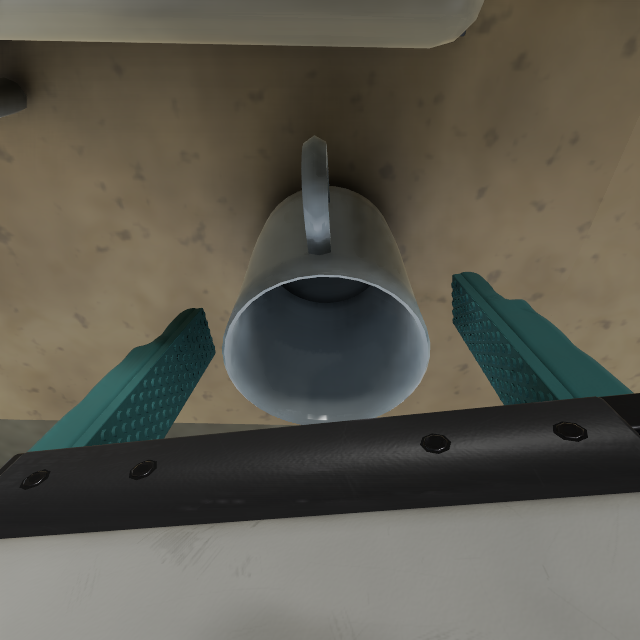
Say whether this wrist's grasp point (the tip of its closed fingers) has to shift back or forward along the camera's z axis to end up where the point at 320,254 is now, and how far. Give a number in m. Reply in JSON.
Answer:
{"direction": "back", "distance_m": 0.042}

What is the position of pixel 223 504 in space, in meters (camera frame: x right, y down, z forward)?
(-0.015, 0.028, 0.061)

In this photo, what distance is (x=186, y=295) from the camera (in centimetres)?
25.7

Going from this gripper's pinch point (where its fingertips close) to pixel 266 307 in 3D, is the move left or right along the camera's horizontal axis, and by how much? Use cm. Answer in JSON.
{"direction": "left", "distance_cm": 3.2}

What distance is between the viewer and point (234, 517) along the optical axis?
0.060 meters

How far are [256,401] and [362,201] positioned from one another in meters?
0.109

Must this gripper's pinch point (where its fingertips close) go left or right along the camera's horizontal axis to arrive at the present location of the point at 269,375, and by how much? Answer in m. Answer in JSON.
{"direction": "left", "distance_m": 0.027}

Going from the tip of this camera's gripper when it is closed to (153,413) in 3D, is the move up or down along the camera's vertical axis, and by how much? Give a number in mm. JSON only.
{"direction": "down", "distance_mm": 33}

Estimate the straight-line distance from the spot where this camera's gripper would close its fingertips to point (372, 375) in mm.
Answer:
36

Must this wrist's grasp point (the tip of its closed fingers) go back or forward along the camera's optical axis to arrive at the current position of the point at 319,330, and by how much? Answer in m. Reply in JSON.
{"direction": "forward", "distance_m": 0.046}

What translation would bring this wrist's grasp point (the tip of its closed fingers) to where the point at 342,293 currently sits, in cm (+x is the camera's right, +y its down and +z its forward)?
(1.0, -1.4, 6.1)

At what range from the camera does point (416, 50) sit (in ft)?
0.585

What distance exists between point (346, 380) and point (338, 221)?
0.076 m

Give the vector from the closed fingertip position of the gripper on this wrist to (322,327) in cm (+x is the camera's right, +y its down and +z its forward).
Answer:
(-0.2, 0.6, 4.8)

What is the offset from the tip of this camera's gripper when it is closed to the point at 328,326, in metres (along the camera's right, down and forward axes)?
(0.002, 0.006, 0.049)

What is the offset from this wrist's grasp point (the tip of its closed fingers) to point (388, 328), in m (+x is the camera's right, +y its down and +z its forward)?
(0.031, 0.006, 0.019)

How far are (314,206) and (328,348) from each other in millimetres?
105

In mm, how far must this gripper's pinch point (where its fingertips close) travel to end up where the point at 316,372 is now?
35

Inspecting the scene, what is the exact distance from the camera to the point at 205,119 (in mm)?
196

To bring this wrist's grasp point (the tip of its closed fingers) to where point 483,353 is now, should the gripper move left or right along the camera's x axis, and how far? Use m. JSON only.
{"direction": "right", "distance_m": 0.053}
